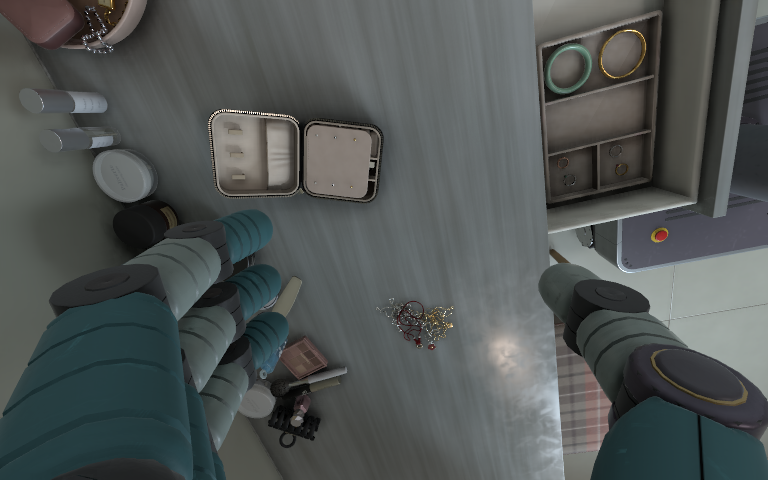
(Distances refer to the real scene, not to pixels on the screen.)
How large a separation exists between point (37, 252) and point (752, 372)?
2.457 m

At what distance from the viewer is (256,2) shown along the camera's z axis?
0.363 m

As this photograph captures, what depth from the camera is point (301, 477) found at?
692 mm

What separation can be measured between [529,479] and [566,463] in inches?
59.29

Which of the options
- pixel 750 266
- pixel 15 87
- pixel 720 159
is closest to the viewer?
pixel 15 87

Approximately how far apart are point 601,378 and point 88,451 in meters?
0.160

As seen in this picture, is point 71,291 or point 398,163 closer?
point 71,291

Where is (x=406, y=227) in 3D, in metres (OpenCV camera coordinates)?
(0.033, -0.018, 0.460)

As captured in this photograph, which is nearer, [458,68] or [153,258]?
[153,258]

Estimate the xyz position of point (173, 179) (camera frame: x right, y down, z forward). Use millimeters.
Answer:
(-299, -86, 447)

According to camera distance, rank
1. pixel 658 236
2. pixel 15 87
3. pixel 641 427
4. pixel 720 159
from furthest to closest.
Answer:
pixel 658 236
pixel 720 159
pixel 15 87
pixel 641 427

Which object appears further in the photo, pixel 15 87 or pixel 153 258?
pixel 15 87

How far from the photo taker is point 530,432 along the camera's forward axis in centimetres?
61.0

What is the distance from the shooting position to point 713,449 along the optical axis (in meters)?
0.081

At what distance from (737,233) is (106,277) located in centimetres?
140.9

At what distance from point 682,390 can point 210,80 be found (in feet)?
1.631

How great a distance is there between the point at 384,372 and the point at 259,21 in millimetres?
553

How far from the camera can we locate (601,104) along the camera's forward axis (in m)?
0.505

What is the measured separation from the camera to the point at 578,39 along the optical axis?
47.2cm

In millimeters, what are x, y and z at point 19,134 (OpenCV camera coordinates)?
(-414, -120, 358)

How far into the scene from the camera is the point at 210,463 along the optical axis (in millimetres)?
96

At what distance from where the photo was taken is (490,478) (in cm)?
66.7

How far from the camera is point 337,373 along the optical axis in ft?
1.827
